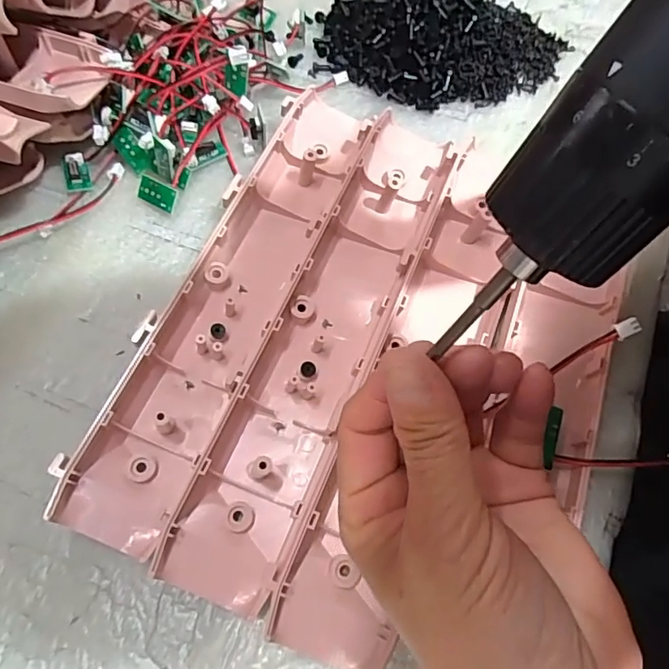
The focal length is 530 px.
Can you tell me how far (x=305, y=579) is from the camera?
221mm

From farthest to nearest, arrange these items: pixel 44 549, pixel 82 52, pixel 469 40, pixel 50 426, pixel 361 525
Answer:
pixel 469 40 > pixel 82 52 > pixel 50 426 > pixel 44 549 > pixel 361 525

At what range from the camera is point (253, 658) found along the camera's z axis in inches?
8.55

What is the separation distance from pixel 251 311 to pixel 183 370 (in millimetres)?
47

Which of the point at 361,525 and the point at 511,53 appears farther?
the point at 511,53

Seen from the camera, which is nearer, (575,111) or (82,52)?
(575,111)

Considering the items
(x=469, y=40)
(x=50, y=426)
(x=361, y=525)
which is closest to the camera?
(x=361, y=525)

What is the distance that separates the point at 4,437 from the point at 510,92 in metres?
0.365

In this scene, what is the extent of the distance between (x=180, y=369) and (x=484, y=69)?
0.914 ft

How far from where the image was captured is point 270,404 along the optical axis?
26.1 centimetres

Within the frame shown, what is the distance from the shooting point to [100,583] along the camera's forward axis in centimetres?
23.2

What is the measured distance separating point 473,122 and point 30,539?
1.124ft

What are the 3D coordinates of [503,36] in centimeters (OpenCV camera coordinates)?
(11.6, -20.4, 35.8)

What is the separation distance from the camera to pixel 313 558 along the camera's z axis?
0.751 feet

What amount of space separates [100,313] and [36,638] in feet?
0.511

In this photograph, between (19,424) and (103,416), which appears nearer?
(103,416)

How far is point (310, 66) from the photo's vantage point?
0.371 metres

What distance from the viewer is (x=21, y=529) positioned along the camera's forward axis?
243mm

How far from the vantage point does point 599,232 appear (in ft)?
0.330

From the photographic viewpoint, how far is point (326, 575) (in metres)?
0.224

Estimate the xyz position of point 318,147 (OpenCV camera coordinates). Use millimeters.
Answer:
(-10, -116, 327)

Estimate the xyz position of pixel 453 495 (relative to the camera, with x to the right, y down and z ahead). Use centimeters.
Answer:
(3.1, 4.2, 13.6)

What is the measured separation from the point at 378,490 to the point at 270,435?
0.098m
